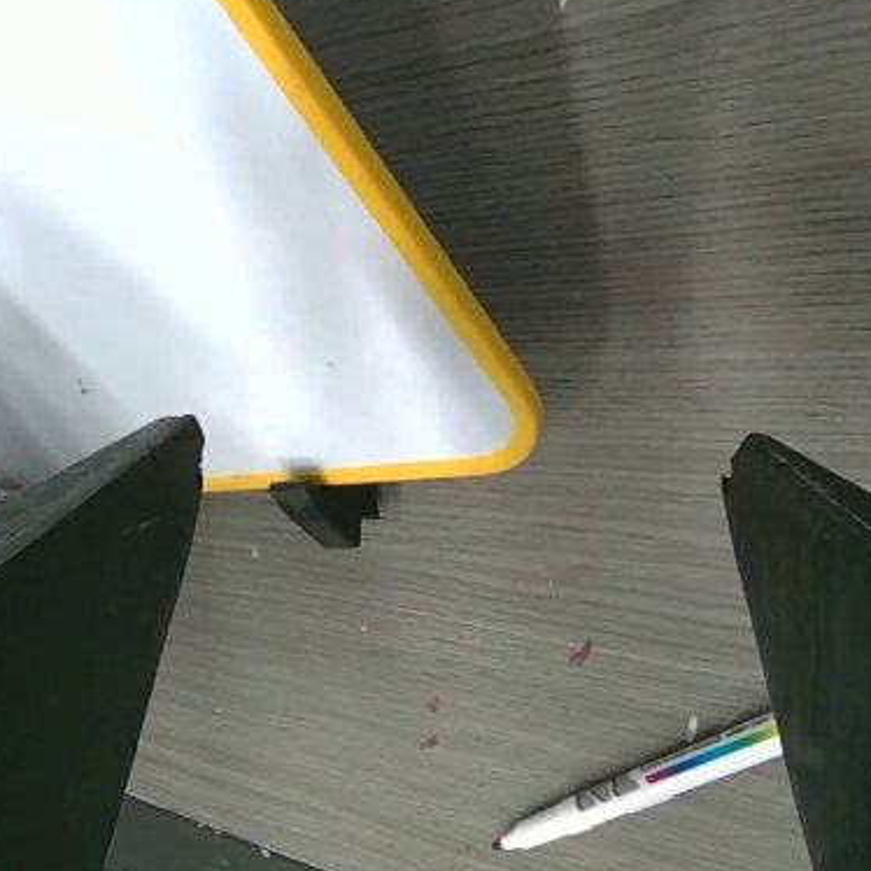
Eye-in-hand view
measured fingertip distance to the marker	137 millimetres
